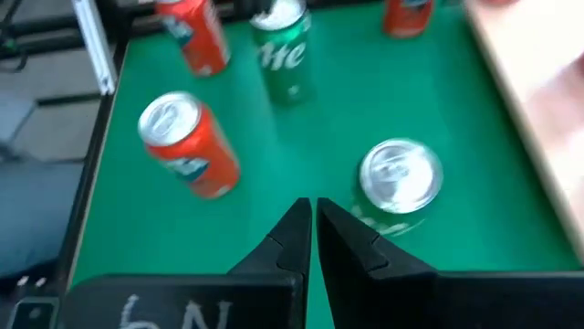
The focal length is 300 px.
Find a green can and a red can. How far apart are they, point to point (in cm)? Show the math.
Green can: at (280, 26), depth ≈ 29.3 cm
Red can: at (189, 15), depth ≈ 34.6 cm
Gap across the image ≈ 11.5 cm
Depth gap = 34.6 - 29.3 = 5.3 cm
Straight-line distance = √(gap across the image² + depth gap²) = √(11.5² + 5.3²) = 12.7 cm
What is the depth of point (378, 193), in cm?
20.4
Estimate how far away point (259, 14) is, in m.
0.30
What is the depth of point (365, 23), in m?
0.45
